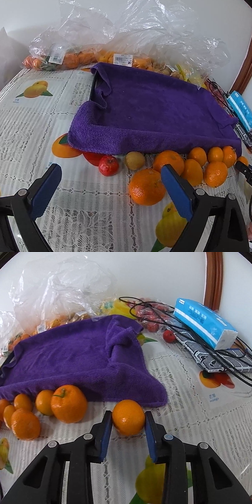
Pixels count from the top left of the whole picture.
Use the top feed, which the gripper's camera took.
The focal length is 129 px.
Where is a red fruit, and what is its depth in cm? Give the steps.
Position in the image: (109, 165)
Opposite edges: (98, 166), (119, 166)
Size in pixels = 119 - 98 = 21 px
True size: about 2.4 cm
Depth = focal length * true size / size in pixels = 129 * 2.4 / 21 = 14.7 cm
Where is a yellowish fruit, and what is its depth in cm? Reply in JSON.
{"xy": [134, 160], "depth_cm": 14.7}
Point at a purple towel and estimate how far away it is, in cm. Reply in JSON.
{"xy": [155, 114], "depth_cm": 23.0}
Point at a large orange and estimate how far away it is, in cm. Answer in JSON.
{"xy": [146, 186], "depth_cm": 11.5}
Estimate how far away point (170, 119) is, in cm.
22.6
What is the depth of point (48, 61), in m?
0.258
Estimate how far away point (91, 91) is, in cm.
19.5
